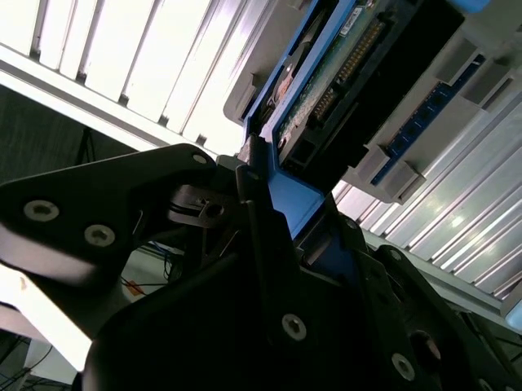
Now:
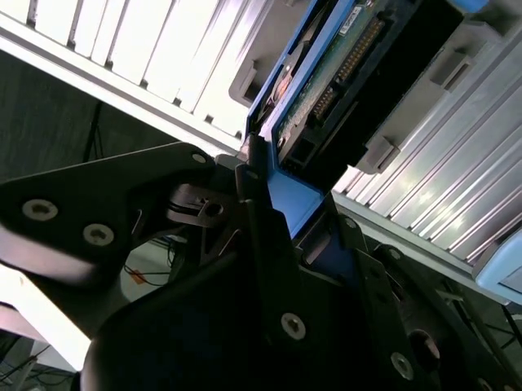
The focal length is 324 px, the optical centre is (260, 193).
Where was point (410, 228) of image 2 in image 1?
[431, 260]
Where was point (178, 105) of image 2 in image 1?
[164, 125]
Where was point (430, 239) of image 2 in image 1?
[453, 271]
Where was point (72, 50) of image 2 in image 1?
[37, 61]
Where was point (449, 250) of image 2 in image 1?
[473, 283]
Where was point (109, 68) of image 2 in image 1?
[81, 82]
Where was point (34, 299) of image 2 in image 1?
on the gripper
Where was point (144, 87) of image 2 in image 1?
[124, 104]
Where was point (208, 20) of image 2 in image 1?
[198, 26]
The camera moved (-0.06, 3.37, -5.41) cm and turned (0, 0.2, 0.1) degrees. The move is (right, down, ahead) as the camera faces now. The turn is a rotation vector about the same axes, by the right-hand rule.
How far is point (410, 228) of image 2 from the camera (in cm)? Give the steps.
Match in image 1: (431, 260)
Lens distortion: small
Corrected for the turn = (431, 260) rotated by (0, -0.2, -0.1) degrees = (430, 260)
Shift in y = 260 - 228 = 32 px
Pixels from centre = 260 - 193 = 67 px
Depth = (focal length × move down - pixels from centre × move ahead) / shift = (324 × 3.37 - 67 × (-5.41)) / 32 = (1091.88 - (-362.47)) / 32 = 1454.35 / 32 = 45.4 cm
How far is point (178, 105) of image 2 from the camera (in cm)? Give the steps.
Match in image 1: (164, 125)
Lens distortion: small
Corrected for the turn = (164, 125) rotated by (0, -0.2, -0.1) degrees = (163, 125)
Shift in y = 125 - 105 = 20 px
Pixels from centre = 125 - 193 = -68 px
Depth = (focal length × move down - pixels from centre × move ahead) / shift = (324 × 3.37 - (-68) × (-5.41)) / 20 = (1091.88 - 367.88) / 20 = 724 / 20 = 36.2 cm
